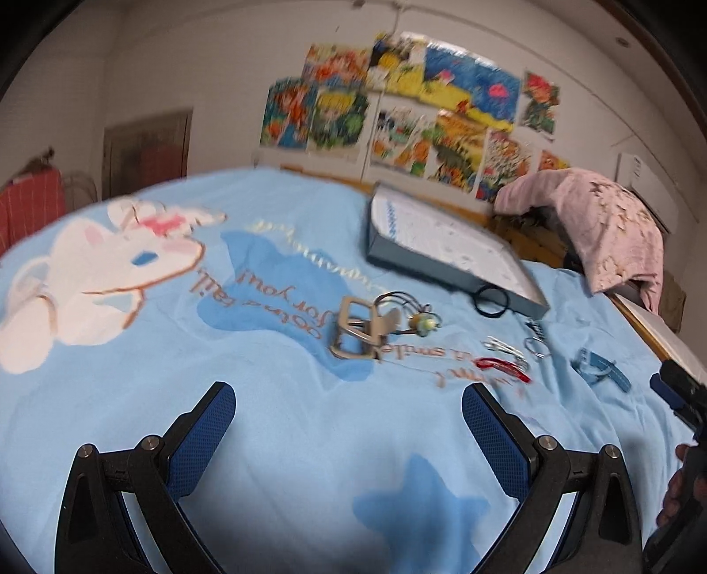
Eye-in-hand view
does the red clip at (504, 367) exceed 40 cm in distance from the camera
No
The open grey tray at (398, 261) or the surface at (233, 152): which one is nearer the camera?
open grey tray at (398, 261)
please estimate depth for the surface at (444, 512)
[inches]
4.7
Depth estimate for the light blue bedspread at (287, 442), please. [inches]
5.4
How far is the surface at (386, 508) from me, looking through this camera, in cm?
11.8
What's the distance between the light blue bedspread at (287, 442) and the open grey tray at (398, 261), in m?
0.277
